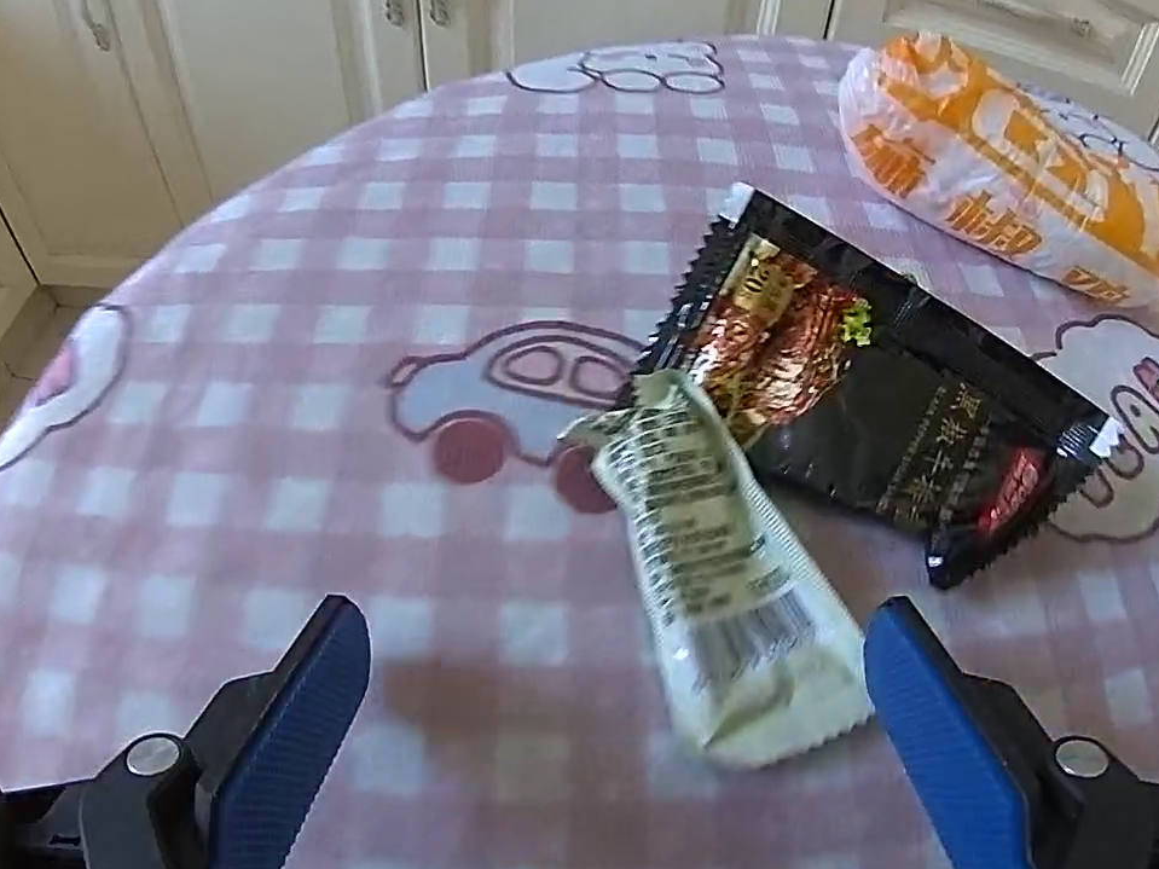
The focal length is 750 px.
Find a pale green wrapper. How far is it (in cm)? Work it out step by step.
Pixel: (719, 579)
Edges: (640, 596), (797, 537)
Apparent size = sqrt((797 - 640)^2 + (596 - 537)^2) = 168 px
Real size: about 3.1 cm
Depth = focal length * real size / apparent size = 750 * 3.1 / 168 = 13.8 cm
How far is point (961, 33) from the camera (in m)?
0.617
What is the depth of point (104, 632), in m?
0.118
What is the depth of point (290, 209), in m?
0.195
